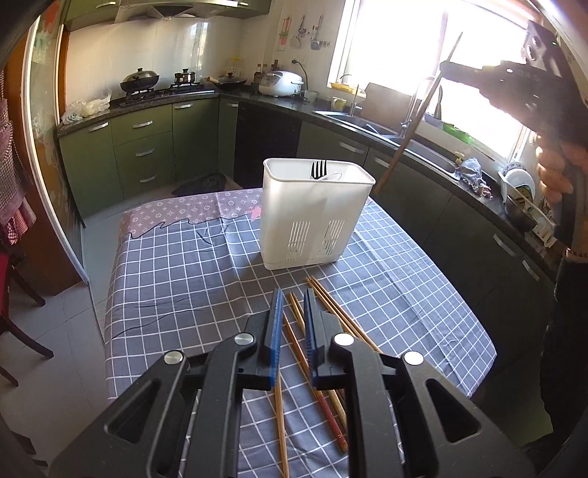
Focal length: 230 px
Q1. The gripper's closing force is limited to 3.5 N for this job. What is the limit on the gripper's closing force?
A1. The closing force is limited to 3.5 N.

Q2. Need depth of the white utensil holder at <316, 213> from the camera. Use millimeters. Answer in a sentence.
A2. The white utensil holder at <316, 213> sits 288 mm from the camera.

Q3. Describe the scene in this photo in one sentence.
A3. In a kitchen with green cabinets, a black gripper reaches over a checked tablecloth with thin sticks and a white container on it, while another gripper at the right holds up a stick.

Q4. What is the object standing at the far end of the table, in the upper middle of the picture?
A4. It is a white plastic container with slots in its side.

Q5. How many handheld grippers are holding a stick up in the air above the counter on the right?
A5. Just one.

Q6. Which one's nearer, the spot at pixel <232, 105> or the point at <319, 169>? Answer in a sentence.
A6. Looking at the spot at pixel <232, 105> and the point at <319, 169>, what sits nearer the lens is the point at <319, 169>.

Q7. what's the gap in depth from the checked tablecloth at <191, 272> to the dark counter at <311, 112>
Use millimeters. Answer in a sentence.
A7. Along the optical axis, the dark counter at <311, 112> is offset behind the checked tablecloth at <191, 272> by 748 mm.

